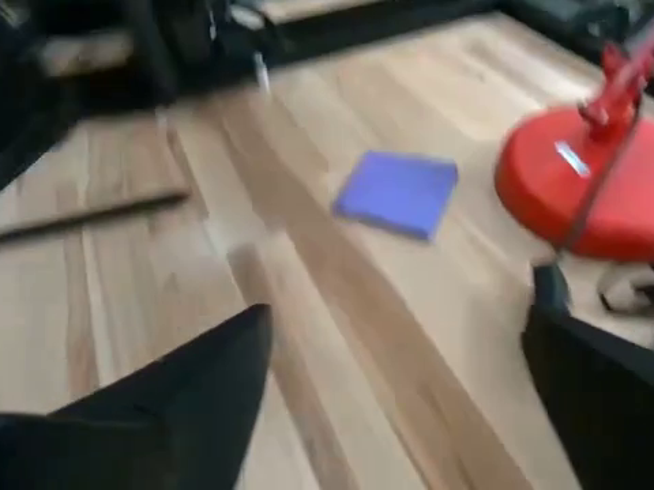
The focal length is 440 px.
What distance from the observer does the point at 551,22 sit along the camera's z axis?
1.547 ft

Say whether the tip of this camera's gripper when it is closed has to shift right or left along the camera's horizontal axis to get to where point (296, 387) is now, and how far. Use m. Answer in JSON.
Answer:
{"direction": "left", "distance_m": 0.035}

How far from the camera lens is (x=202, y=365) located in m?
0.073

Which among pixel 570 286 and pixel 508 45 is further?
pixel 508 45

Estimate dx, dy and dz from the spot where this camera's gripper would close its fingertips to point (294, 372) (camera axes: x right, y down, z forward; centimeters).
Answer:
(-3.6, 5.2, 13.8)

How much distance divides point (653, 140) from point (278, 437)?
0.329m

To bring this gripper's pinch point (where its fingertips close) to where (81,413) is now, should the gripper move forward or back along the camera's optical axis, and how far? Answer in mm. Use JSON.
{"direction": "back", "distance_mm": 49}

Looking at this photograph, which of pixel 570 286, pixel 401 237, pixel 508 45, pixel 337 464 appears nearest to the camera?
pixel 337 464

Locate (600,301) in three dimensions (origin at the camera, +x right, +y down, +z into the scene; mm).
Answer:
(166, 34, 256)

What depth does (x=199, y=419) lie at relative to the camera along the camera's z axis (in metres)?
0.070

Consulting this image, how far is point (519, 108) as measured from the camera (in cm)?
39.5

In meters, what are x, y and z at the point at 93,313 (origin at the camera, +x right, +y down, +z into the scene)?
(-0.144, 0.042, 0.283)

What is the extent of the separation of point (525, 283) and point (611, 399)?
0.214 meters

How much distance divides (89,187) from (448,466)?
0.330 meters

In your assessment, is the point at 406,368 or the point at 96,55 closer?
the point at 406,368

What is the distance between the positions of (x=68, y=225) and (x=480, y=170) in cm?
31.3

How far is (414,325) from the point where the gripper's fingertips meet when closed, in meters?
0.157

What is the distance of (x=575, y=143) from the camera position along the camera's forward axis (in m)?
0.312

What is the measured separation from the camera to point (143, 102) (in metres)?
0.431

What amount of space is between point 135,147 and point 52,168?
68 millimetres

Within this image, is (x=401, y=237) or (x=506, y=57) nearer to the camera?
(x=401, y=237)

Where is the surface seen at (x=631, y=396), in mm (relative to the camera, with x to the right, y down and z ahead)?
(48, 24, 66)

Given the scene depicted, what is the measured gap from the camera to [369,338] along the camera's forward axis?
25.5 centimetres

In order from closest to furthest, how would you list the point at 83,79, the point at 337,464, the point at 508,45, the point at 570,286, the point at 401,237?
the point at 337,464
the point at 570,286
the point at 401,237
the point at 83,79
the point at 508,45

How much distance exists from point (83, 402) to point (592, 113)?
313mm

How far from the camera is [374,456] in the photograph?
0.213m

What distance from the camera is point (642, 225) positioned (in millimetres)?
260
